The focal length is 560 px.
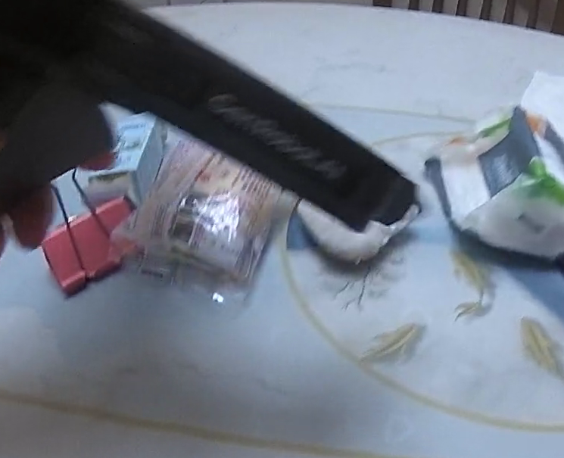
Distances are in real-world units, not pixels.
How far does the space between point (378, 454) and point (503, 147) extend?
187 mm

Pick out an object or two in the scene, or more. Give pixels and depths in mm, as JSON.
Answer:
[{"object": "small carton", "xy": [134, 156], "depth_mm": 325}]

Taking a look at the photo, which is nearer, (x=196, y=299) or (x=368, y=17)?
(x=196, y=299)

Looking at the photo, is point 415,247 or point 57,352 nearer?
point 57,352

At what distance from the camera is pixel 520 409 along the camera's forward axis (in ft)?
0.679

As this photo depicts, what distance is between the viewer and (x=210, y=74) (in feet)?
0.402

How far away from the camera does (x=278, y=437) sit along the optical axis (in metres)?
0.207

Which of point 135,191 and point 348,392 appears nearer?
point 348,392

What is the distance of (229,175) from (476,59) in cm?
35.5

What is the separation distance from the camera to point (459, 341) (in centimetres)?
23.9

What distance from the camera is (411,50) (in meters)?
0.542

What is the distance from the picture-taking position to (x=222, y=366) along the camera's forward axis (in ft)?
0.779

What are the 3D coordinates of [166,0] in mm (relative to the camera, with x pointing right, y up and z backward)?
(-236, 456, -1036)

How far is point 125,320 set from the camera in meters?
0.264

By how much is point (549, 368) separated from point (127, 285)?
0.208 metres

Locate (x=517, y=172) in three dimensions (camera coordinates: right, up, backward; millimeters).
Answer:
(121, 33, -277)

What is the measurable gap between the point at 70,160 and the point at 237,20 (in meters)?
0.525

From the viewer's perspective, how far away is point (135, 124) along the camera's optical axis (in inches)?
14.14
